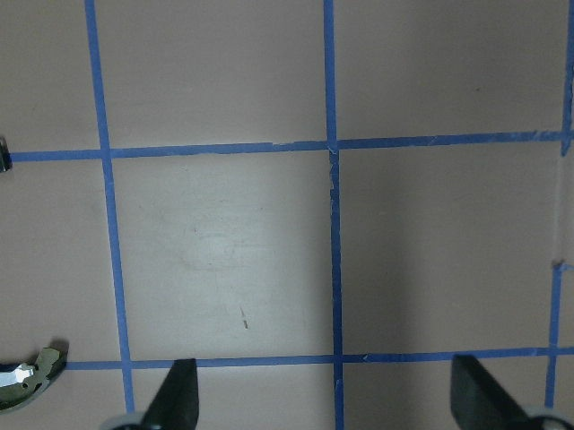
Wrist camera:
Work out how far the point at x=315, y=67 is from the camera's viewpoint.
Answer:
About 42.4 cm from the camera.
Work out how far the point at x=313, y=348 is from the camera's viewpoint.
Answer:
About 47.0 cm from the camera.
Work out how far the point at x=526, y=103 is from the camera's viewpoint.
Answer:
About 42.7 cm from the camera.
